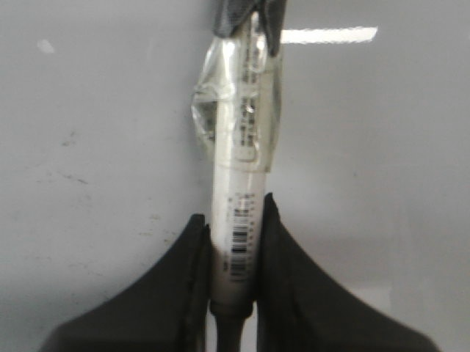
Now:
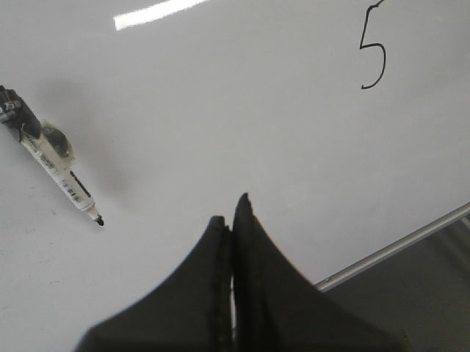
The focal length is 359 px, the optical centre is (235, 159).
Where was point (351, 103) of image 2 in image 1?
out of view
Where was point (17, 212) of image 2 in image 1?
[115, 261]
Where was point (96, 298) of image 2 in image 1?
out of view
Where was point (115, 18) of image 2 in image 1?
out of view
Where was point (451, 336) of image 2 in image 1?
out of view
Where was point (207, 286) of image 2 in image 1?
on the gripper
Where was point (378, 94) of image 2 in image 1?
out of view
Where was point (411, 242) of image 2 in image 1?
out of view
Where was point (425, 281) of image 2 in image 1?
out of view
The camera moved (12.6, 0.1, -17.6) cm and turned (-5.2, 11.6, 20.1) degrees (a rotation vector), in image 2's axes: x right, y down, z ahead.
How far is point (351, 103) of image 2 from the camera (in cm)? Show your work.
Same point in image 1: out of view, so can't triangulate
Depth by eye: about 39.1 cm
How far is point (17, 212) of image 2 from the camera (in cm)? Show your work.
Same point in image 1: (115, 261)
Lens distortion: small
Without the rotation = (115, 261) rotated by (5.2, -11.6, -20.1) degrees = (74, 283)
Disparity in y = 283 - 212 = 71 px
Pixels from centre = 283 - 159 = 124 px
Depth = (focal length * move down - pixels from centre * move ahead) / disparity = (359 * 0.1 - 124 * (-17.6)) / 71 = (35.9 - (-2182.4)) / 71 = 2218.3 / 71 = 31.2 cm
